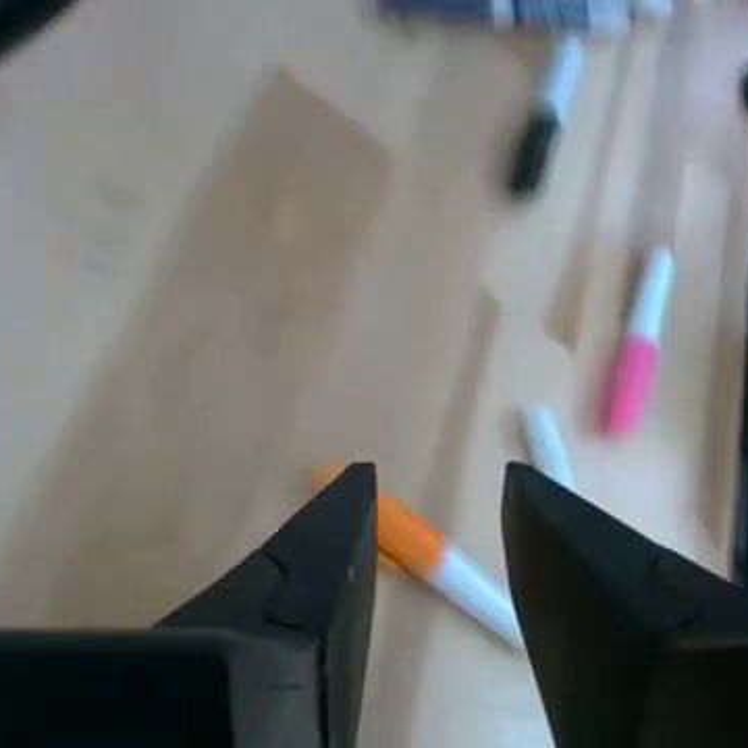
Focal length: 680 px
Relative to the pink-capped white marker at pixel (634, 364), the gripper is on the left.
If the orange-capped white marker at pixel (422, 566) were picked up and set down at the pink-capped white marker at pixel (634, 364), it would have traveled across the image to the right.
In this shot, the vertical image direction of the orange-capped white marker at pixel (422, 566) with respect to the pink-capped white marker at pixel (634, 364) is down.
